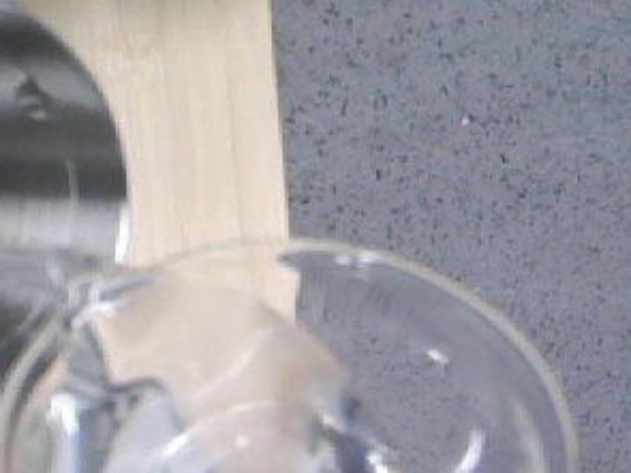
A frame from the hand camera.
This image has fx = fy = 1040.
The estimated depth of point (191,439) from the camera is 111 mm.
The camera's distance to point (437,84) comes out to 358 mm.
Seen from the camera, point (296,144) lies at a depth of 318 mm.
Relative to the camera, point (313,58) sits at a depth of 322 mm.
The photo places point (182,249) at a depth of 270 mm.
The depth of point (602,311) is 421 mm.
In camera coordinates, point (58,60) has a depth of 118 mm.
